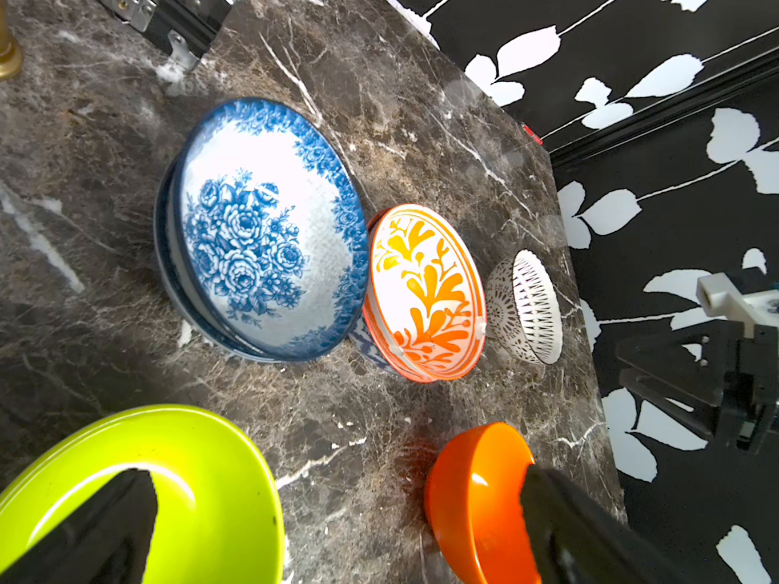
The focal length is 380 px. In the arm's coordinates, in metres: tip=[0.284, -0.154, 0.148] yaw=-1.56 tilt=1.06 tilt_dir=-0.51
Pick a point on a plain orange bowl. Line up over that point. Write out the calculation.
Plain orange bowl: pixel (490, 515)
Spot straight below the gripper: (172, 464)
Gap right in the image: about 0.267 m
Gap up in the image: about -0.047 m
Image right, in the arm's axes = (cos(yaw), sin(yaw)) = (cos(-1.56), sin(-1.56)) = (0.011, -1.000)
Image up, in the arm's axes = (-sin(yaw), cos(yaw)) = (1.000, 0.011)
Move = gap right * image right + gap up * image up = 0.267 * (0.011, -1.000) + (-0.047) * (1.000, 0.011) = (-0.044, -0.268) m
Goal = tip + move = (0.284, -0.154) + (-0.044, -0.268) = (0.240, -0.422) m
Distance to move = sqrt((-0.044)^2 + (-0.268)^2) = 0.272 m
Already lined up (within 0.02 m)? 0.272 >= 0.02, so no
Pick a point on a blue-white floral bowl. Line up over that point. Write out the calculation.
Blue-white floral bowl: pixel (265, 205)
Spot straight below the gripper: (172, 464)
Gap right in the image: about 0.029 m
Gap up in the image: about 0.130 m
Image right, in the arm's axes = (cos(yaw), sin(yaw)) = (cos(-1.56), sin(-1.56)) = (0.011, -1.000)
Image up, in the arm's axes = (-sin(yaw), cos(yaw)) = (1.000, 0.011)
Move = gap right * image right + gap up * image up = 0.029 * (0.011, -1.000) + 0.130 * (1.000, 0.011) = (0.130, -0.028) m
Goal = tip + move = (0.284, -0.154) + (0.130, -0.028) = (0.414, -0.182) m
Distance to move = sqrt(0.130^2 + (-0.028)^2) = 0.133 m
Already lined up (within 0.02 m)? 0.133 >= 0.02, so no
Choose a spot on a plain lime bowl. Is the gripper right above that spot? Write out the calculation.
Plain lime bowl: pixel (216, 553)
Spot straight below the gripper: (172, 464)
Gap right in the image: about 0.028 m
Gap up in the image: about -0.036 m
Image right, in the arm's axes = (cos(yaw), sin(yaw)) = (cos(-1.56), sin(-1.56)) = (0.011, -1.000)
Image up, in the arm's axes = (-sin(yaw), cos(yaw)) = (1.000, 0.011)
Move = gap right * image right + gap up * image up = 0.028 * (0.011, -1.000) + (-0.036) * (1.000, 0.011) = (-0.036, -0.028) m
Goal = tip + move = (0.284, -0.154) + (-0.036, -0.028) = (0.248, -0.182) m
Distance to move = sqrt((-0.036)^2 + (-0.028)^2) = 0.046 m
Lined up (within 0.02 m)? 0.046 >= 0.02, so no
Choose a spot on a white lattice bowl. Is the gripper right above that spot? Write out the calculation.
White lattice bowl: pixel (532, 301)
Spot straight below the gripper: (172, 464)
Gap right in the image: about 0.383 m
Gap up in the image: about 0.146 m
Image right, in the arm's axes = (cos(yaw), sin(yaw)) = (cos(-1.56), sin(-1.56)) = (0.011, -1.000)
Image up, in the arm's axes = (-sin(yaw), cos(yaw)) = (1.000, 0.011)
Move = gap right * image right + gap up * image up = 0.383 * (0.011, -1.000) + 0.146 * (1.000, 0.011) = (0.150, -0.381) m
Goal = tip + move = (0.284, -0.154) + (0.150, -0.381) = (0.434, -0.535) m
Distance to move = sqrt(0.150^2 + (-0.381)^2) = 0.409 m
Lined up (within 0.02 m)? 0.409 >= 0.02, so no
